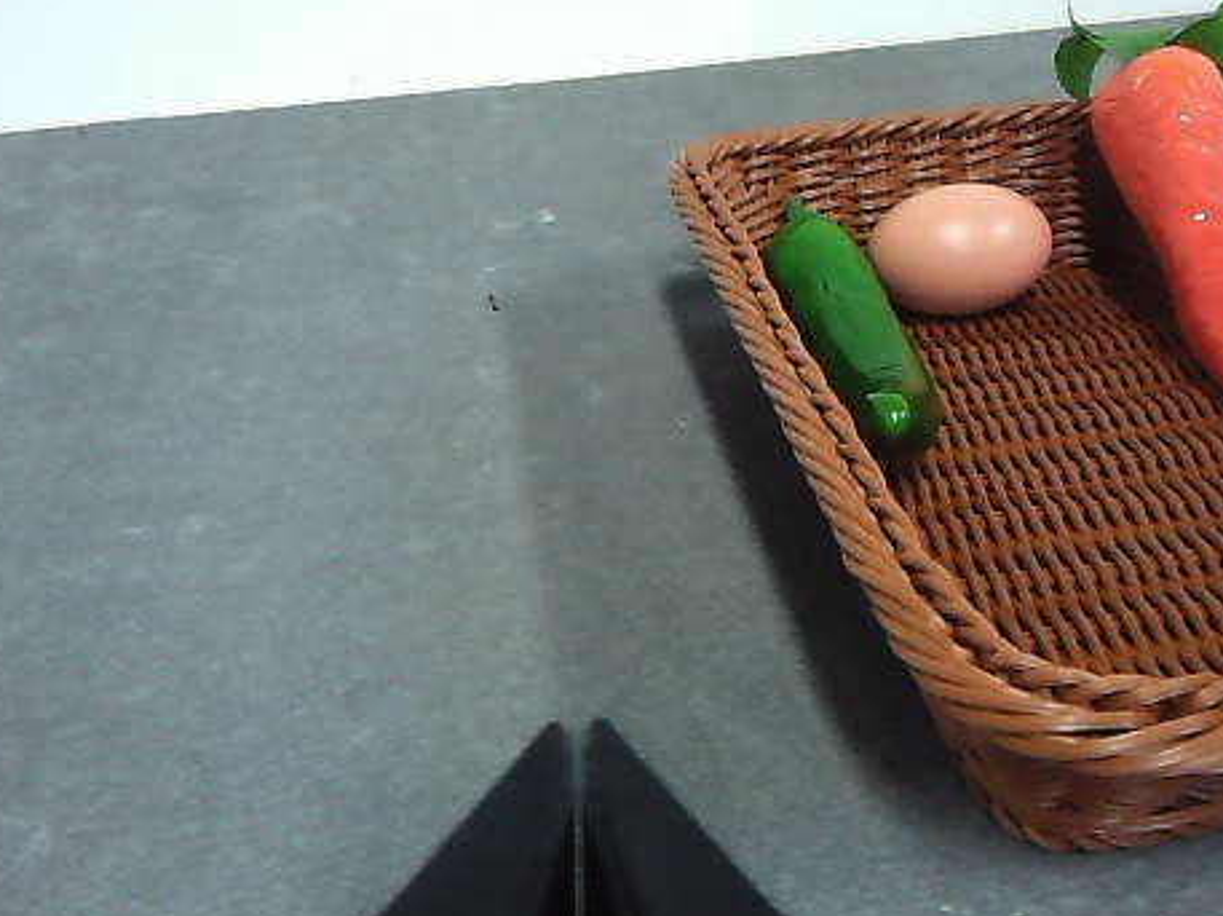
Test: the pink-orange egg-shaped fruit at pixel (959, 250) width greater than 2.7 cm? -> Yes.
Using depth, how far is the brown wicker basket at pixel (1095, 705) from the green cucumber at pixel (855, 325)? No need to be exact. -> 18 cm.
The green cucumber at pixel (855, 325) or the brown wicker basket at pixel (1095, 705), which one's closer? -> The brown wicker basket.
